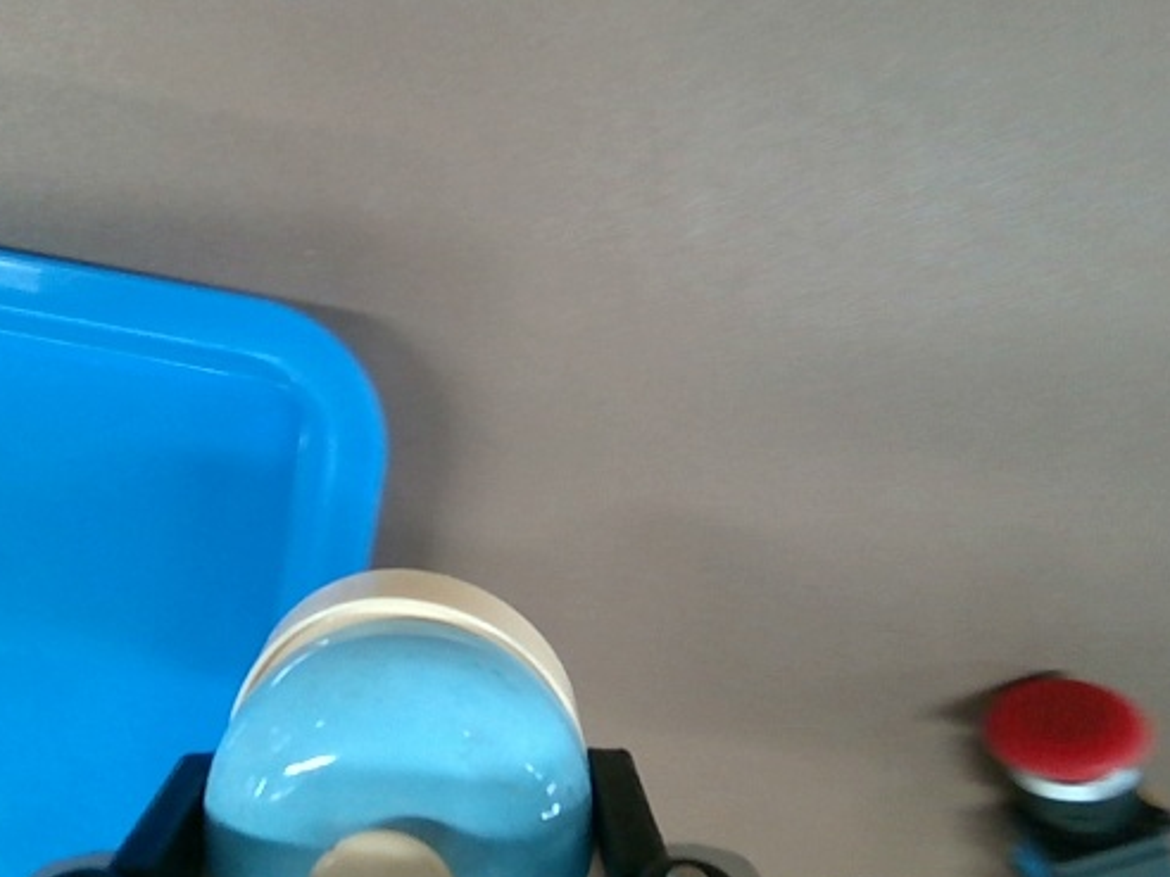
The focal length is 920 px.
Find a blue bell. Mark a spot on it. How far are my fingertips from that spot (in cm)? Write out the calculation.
Where the fingertips would meet: pixel (403, 790), depth ≈ 16.4 cm
Blue bell: pixel (400, 785), depth ≈ 12.0 cm
Ahead = object depth - fingertip depth = 12.0 - 16.4 = -4.4 cm
Right of the fingertips ≈ 0.3 cm
Down from the fingertips ≈ -1.7 cm
Distance = sqrt(ahead^2 + right^2 + down^2) = sqrt((-4.4)^2 + 0.3^2 + (-1.7)^2) = 4.7 cm
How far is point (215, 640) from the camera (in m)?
0.270
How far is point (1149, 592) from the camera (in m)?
0.267
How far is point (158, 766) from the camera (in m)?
0.281
